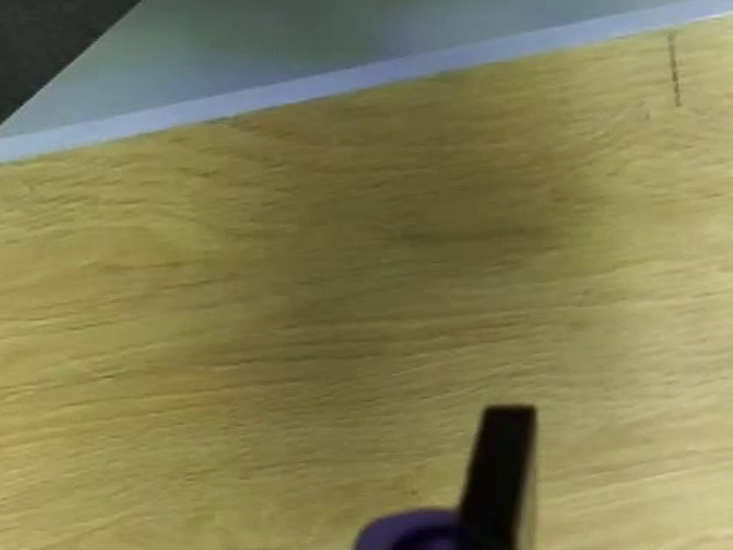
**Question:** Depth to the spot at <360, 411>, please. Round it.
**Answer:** 43 cm

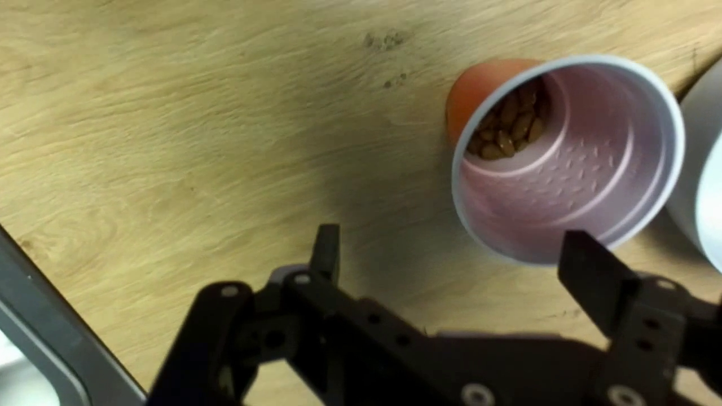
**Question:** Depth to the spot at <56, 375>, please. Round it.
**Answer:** 40 cm

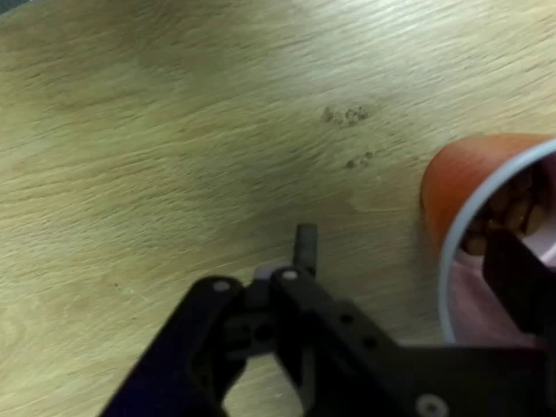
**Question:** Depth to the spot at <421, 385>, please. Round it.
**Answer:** 7 cm

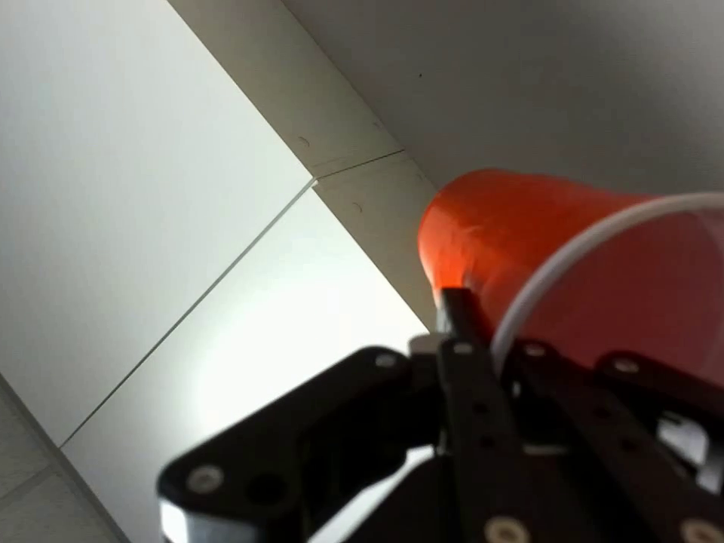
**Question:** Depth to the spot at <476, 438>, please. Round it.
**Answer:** 9 cm

